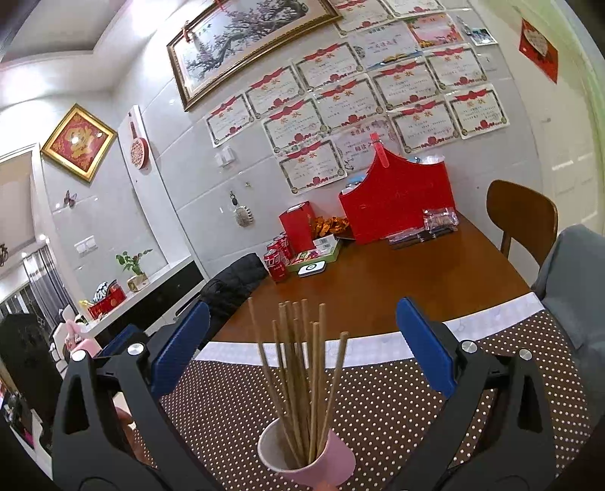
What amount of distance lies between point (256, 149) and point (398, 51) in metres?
0.816

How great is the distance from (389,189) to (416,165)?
0.128m

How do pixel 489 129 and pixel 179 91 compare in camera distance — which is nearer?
pixel 489 129

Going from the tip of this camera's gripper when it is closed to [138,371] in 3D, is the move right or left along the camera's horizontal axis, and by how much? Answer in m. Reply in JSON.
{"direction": "left", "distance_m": 0.055}

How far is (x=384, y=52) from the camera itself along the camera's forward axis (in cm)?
72.6

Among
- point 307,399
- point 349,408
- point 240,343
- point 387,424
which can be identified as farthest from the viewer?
point 240,343

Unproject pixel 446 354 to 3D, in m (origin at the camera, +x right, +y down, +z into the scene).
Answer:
(0.050, 0.043, 0.063)

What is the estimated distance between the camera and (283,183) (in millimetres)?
1093

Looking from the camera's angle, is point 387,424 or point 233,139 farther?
point 233,139

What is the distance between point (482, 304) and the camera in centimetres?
32.8

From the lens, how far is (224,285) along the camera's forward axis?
860 mm

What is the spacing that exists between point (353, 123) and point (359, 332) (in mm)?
815

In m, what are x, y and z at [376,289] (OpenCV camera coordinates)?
(0.183, 0.144, 0.555)

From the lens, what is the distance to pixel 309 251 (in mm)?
987

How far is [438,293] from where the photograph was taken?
428mm

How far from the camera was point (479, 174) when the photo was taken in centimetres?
78.8

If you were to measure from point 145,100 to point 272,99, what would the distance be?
102.5 centimetres

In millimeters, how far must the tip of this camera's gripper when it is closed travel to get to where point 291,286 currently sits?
669

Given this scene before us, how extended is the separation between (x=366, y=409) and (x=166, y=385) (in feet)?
1.043

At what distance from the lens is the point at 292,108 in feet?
3.096

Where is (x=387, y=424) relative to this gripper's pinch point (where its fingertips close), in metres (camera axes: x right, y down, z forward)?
(0.112, 0.224, 0.091)

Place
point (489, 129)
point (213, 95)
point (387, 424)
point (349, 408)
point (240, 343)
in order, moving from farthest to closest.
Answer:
1. point (213, 95)
2. point (489, 129)
3. point (240, 343)
4. point (349, 408)
5. point (387, 424)

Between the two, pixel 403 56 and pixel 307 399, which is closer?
pixel 307 399

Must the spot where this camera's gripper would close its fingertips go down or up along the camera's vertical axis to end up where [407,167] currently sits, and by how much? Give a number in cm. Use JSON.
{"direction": "up", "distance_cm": 25.4}

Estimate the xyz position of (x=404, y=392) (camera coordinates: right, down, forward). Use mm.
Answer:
(147, 235, 258)

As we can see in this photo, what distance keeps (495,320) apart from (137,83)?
2.165m

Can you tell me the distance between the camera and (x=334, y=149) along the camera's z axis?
0.962 m
